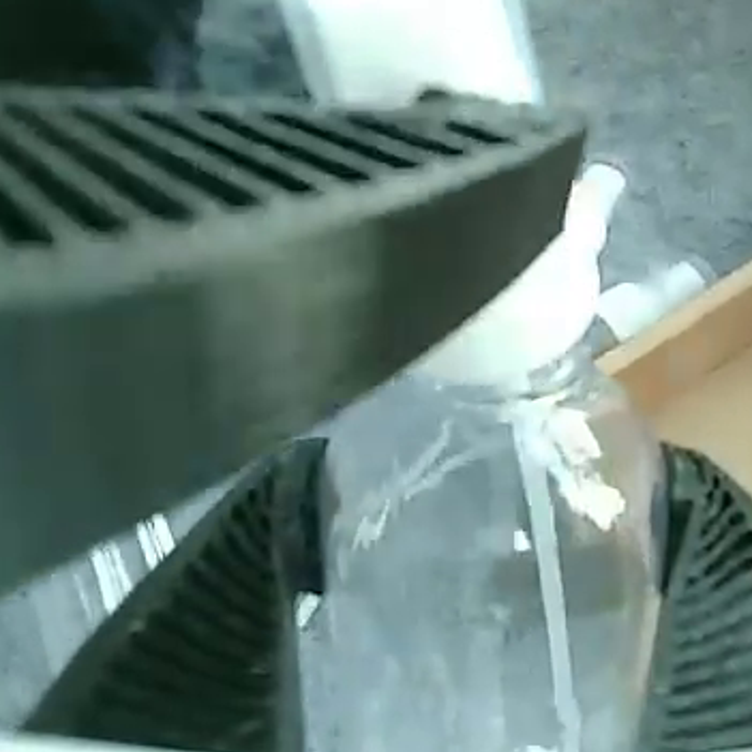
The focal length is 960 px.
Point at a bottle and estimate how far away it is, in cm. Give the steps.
Position in the image: (493, 545)
Endpoints: (335, 491), (663, 491)
Apparent span = 663 - 335 = 328 px
Physical span ≈ 3.6 cm
Depth = focal length * physical span / apparent span = 960 * 3.6 / 328 = 10.5 cm
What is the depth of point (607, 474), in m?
0.10
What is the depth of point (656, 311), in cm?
26.1
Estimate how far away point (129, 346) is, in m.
0.05
